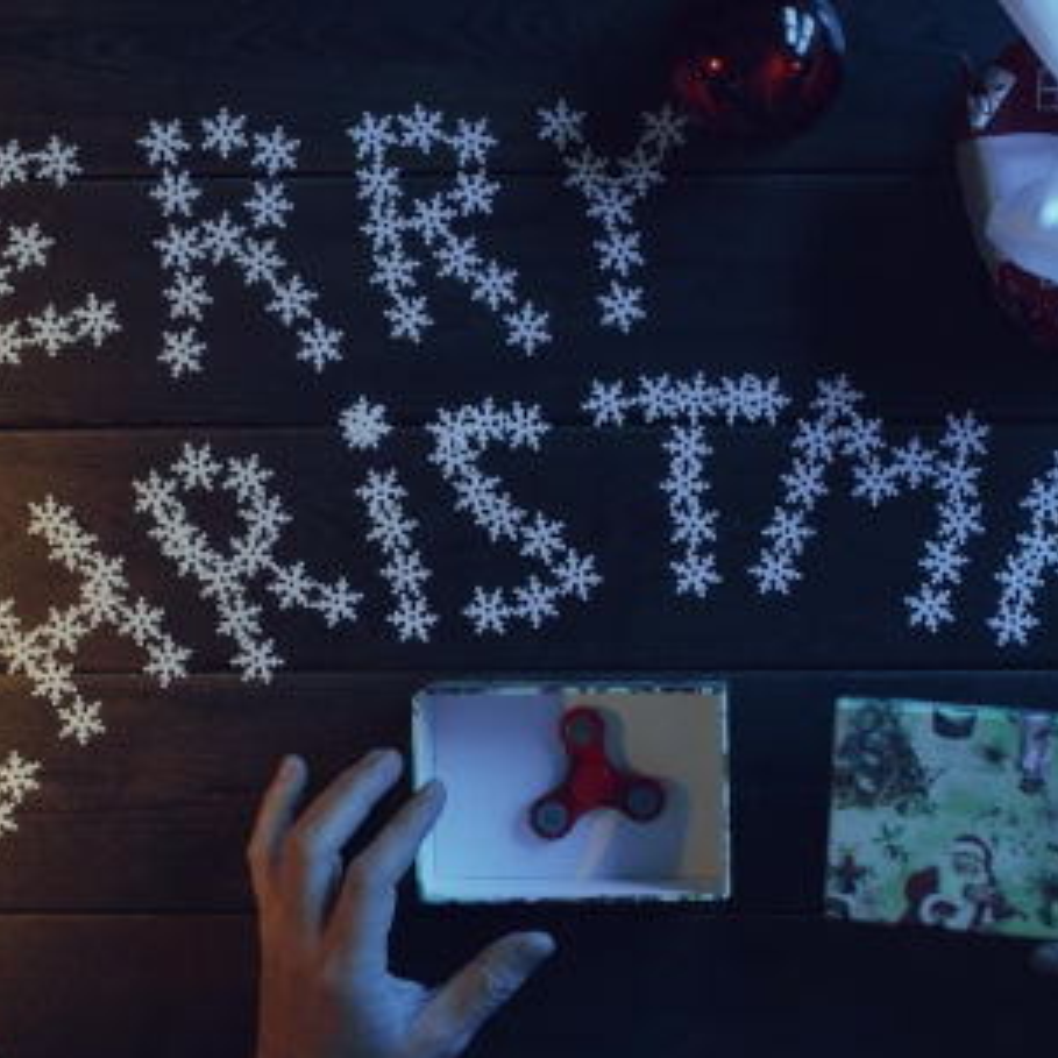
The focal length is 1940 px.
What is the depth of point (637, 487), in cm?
93.5
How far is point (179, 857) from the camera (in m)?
0.962
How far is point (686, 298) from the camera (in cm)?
93.0
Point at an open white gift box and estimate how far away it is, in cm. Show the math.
Pixel: (539, 762)
Opposite edges: (413, 783), (724, 797)
Span in pixels = sqrt((724 - 413)^2 + (797 - 783)^2) = 311 px
Actual span: about 14.8 cm
Depth = focal length * actual span / span in pixels = 1940 * 14.8 / 311 = 92.3 cm
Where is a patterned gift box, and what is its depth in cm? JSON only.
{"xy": [993, 822], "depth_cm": 88.4}
